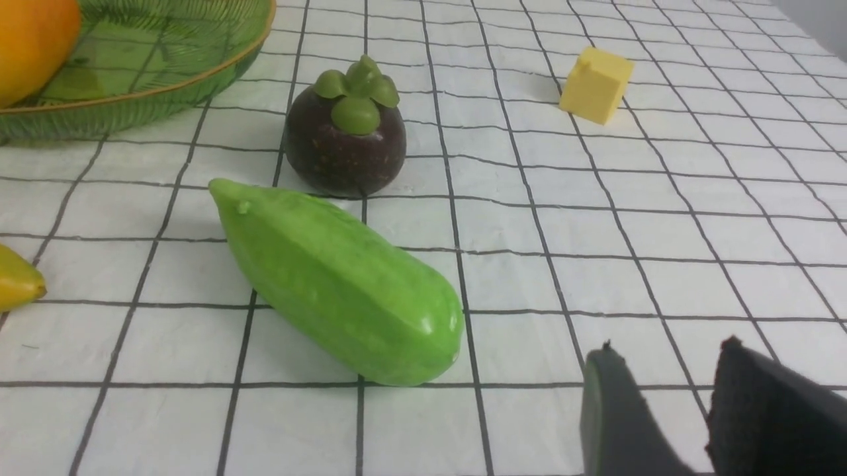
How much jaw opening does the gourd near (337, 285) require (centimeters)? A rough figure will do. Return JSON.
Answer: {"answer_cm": 5}
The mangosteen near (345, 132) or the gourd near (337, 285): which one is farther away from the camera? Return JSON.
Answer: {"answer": "mangosteen"}
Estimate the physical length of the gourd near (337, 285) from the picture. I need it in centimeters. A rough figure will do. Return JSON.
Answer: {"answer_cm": 12}
